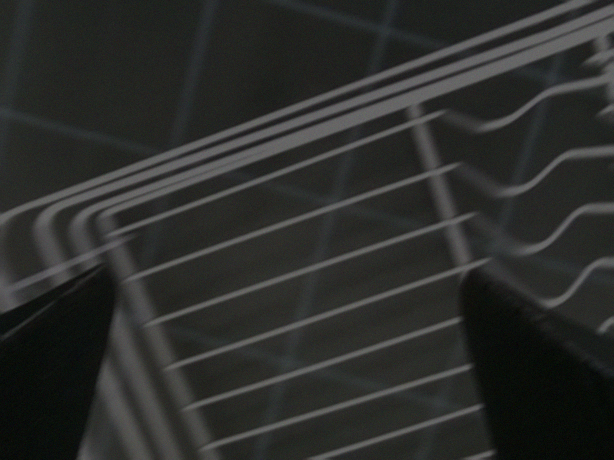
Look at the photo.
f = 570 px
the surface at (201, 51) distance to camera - 0.339 m
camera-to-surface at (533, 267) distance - 0.359 m
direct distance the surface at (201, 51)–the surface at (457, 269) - 0.208 m
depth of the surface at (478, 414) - 0.377 m
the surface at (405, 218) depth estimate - 0.355 m
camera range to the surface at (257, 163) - 0.350 m
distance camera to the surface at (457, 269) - 0.359 m
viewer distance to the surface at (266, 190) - 0.353 m
